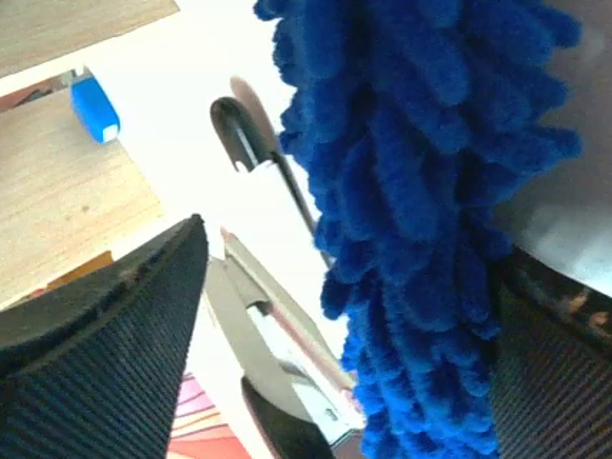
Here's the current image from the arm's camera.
Compute the distance along the gripper's forward axis from the finger tips to the shelf board at 2,205.
(1) 7.0 inches (2) 3.2 inches (3) 1.5 inches
=> (1) 7.0 inches
Sideways move to line up with the shelf board at 2,205, please.
(1) right: 10.6 inches (2) left: 10.6 inches
=> (2) left: 10.6 inches
